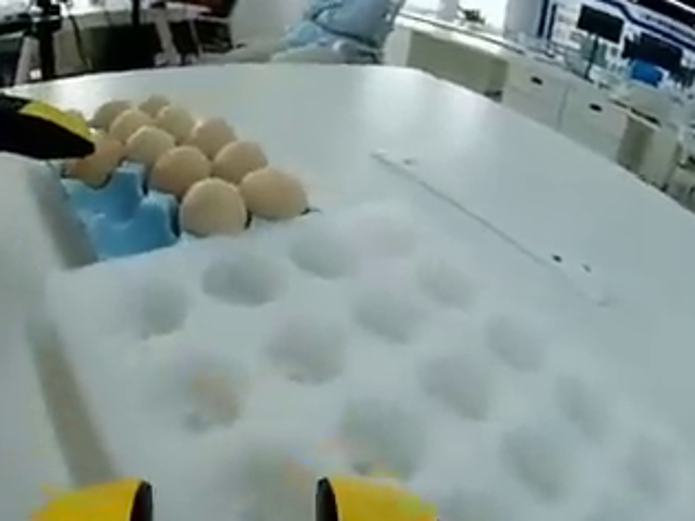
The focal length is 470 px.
Question: So how far away from us is pixel x=162, y=325 in this picture? Tell me briefly.
Answer: Approximately 19.3 cm.

Question: In this picture, how far from the camera is pixel x=146, y=16? Tell me briefly.
Answer: Roughly 180.9 cm from the viewpoint.

Question: Need the camera-distance difference: pixel x=7, y=78 minus pixel x=153, y=416. Tell me briefly.
Answer: Roughly 164.0 cm farther from the camera.

Question: Where along the depth axis is pixel x=332, y=310, counting from the camera? Answer in a sentence.
Answer: Pixel x=332, y=310 sits about 22.8 cm away.

Question: How much distance separates the camera from pixel x=261, y=391? Answer in a sentence.
Answer: I'd say 17.7 cm.

Question: what is distance of pixel x=193, y=400 to the camera
Tell me briefly.
Answer: Around 16.5 cm.

